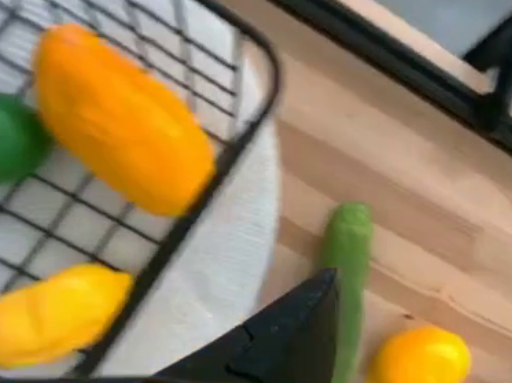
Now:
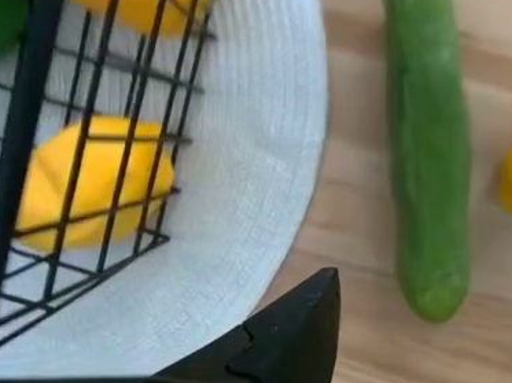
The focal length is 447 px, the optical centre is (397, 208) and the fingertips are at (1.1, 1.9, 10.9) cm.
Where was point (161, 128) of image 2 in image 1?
[134, 275]
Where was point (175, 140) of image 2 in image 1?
[143, 289]
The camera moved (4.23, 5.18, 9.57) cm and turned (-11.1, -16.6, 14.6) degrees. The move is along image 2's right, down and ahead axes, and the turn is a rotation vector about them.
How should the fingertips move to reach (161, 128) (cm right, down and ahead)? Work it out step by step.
Match in image 1: (134, 275)
Lens distortion: small
Without the rotation = (134, 275) rotated by (11.1, 16.6, -14.6) degrees = (300, 226)
Disparity in x = 300 - 161 = 139 px
Pixels from centre = 300 - 397 = -97 px
Depth = (focal length * move right - pixels from centre * move ahead) / disparity = (447 * 4.23 - (-97) * 9.57) / 139 = (1890.81 - (-928.29)) / 139 = 2819.1 / 139 = 20.3 cm
Right of the camera = (x - centre x) * depth / focal length = (161 - 397) * 20.3 / 447 = -10.7 cm
Down from the camera = (y - centre y) * depth / focal length = (128 - 208) * 20.3 / 447 = -3.6 cm
Offset = (right, down, depth) - fingertips = (-10.7, -3.6, 20.3) - (1.1, 1.9, 10.9) = (-11.8, -5.5, 9.4) cm
Between the fingers? no
